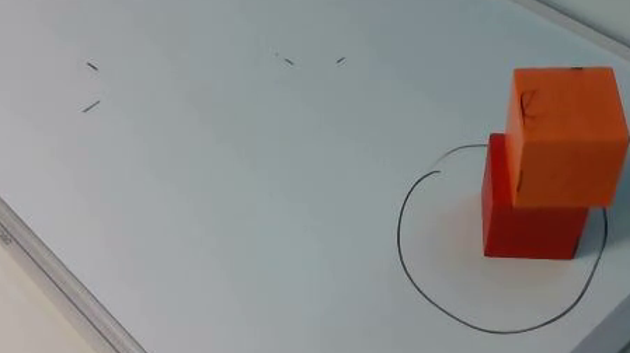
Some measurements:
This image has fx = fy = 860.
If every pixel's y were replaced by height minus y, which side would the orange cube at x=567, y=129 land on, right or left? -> right
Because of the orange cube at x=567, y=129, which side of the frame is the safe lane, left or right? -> left
